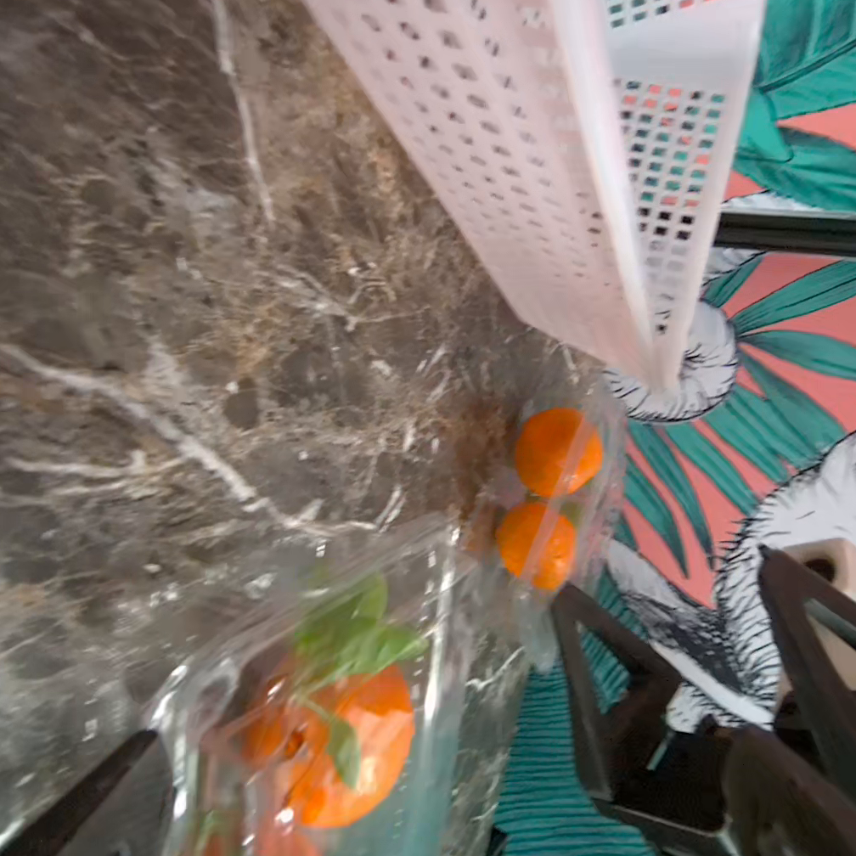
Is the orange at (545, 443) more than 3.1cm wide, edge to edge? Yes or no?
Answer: yes
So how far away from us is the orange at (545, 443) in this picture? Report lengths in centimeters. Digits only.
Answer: 40.1
